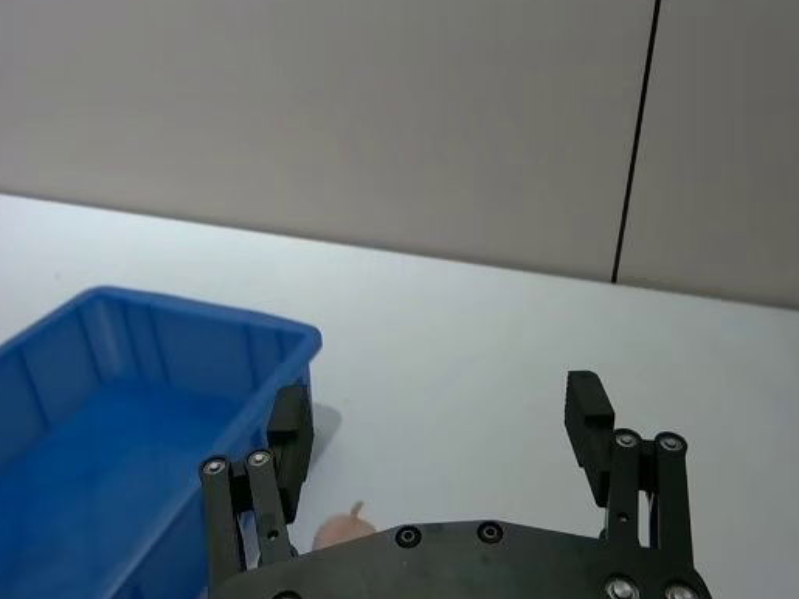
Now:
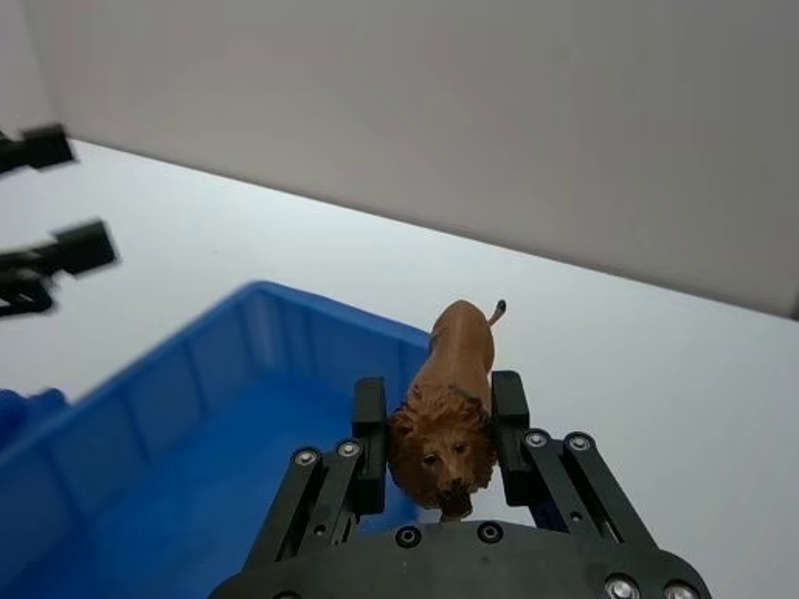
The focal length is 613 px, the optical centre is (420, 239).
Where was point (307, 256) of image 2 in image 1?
[157, 271]
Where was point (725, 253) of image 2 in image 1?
[547, 230]
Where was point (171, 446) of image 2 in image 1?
[8, 463]
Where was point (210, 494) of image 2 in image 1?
[54, 503]
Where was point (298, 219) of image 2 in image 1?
[146, 238]
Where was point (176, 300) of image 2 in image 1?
[11, 326]
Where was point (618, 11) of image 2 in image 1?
[431, 18]
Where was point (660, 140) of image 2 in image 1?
[480, 132]
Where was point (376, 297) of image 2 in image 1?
[229, 302]
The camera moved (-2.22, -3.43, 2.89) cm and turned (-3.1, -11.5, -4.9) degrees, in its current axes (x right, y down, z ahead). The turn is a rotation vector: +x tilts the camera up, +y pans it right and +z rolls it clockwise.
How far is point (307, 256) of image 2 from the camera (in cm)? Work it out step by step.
In image 1: (157, 271)
Lens distortion: small
Without the rotation = (157, 271) rotated by (3.1, 11.5, 4.9) degrees = (293, 221)
Parallax in y = 221 - 256 = -35 px
Pixels from centre = 221 - 239 = -18 px
Depth = (focal length · move down - pixels from centre · move ahead) / parallax = (613 · (-3.43) - (-18) · 2.89) / (-35) = (-2102.59 - (-52.02)) / (-35) = -2050.57 / (-35) = 58.6 cm
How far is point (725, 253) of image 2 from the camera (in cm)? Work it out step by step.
In image 1: (547, 230)
Lens distortion: small
Without the rotation = (547, 230) rotated by (3.1, 11.5, 4.9) degrees = (685, 212)
Parallax in y = 212 - 253 = -41 px
Pixels from centre = 212 - 239 = -27 px
Depth = (focal length · move down - pixels from centre · move ahead) / parallax = (613 · (-3.43) - (-27) · 2.89) / (-41) = (-2102.59 - (-78.03)) / (-41) = -2024.56 / (-41) = 49.4 cm
